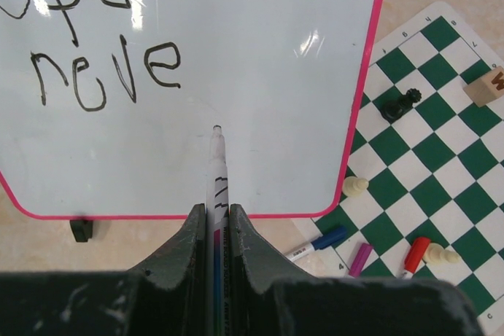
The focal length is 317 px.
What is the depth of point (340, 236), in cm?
35.2
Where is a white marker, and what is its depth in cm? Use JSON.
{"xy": [217, 173], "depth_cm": 14.8}
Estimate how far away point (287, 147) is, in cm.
29.2
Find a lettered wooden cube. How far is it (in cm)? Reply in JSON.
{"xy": [491, 87], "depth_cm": 35.6}
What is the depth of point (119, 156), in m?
0.30
